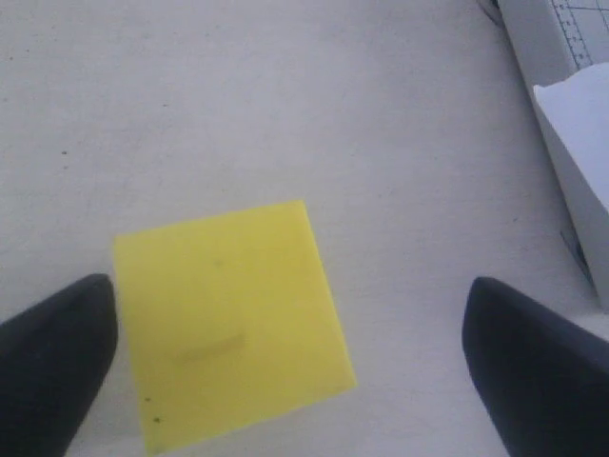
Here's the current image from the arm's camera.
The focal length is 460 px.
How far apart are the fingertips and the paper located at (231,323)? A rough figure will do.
Around 1in to the paper located at (231,323).
